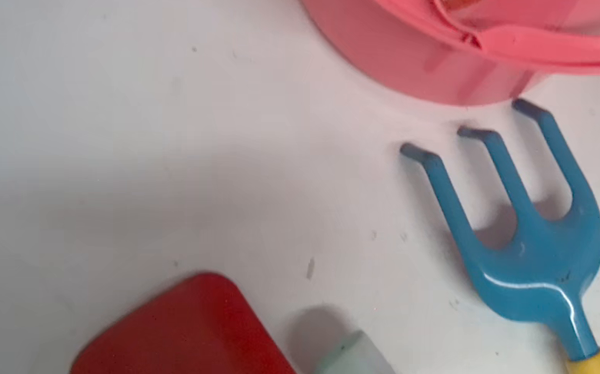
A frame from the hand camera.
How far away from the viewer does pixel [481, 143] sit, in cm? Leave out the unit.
24.1
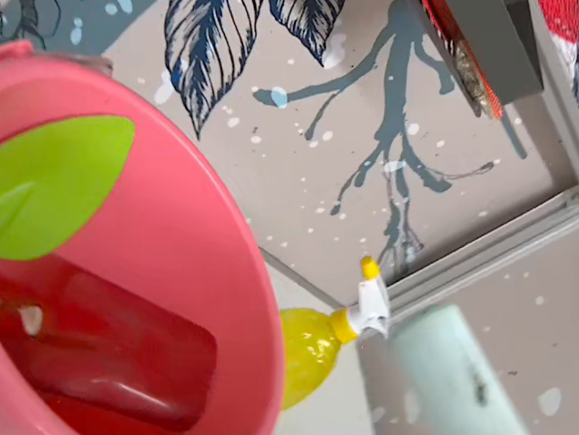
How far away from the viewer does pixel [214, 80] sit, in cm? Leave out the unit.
66.4
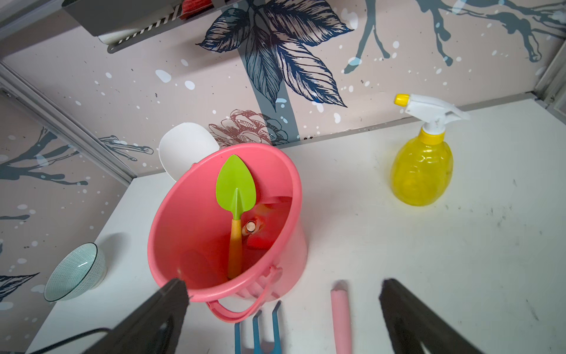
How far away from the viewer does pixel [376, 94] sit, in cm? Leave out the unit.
51.1
